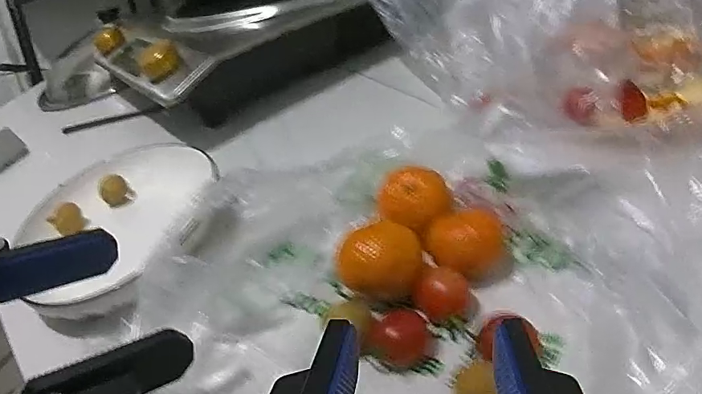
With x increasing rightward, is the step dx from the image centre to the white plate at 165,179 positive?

no

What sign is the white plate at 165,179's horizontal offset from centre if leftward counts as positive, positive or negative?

positive

